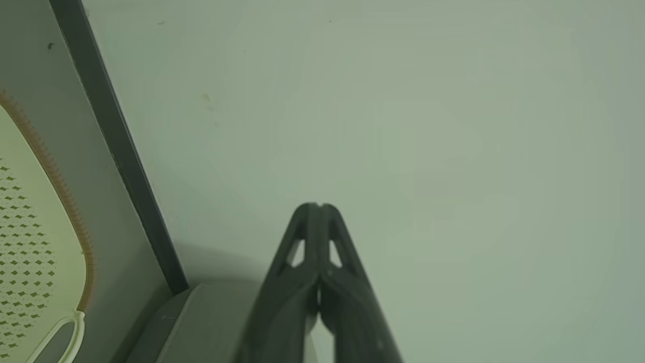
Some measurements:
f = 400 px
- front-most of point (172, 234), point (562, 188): point (562, 188)
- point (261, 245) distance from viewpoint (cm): 74.8
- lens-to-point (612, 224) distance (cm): 61.1
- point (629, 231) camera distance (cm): 61.0
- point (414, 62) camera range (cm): 55.7
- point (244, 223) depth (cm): 73.2
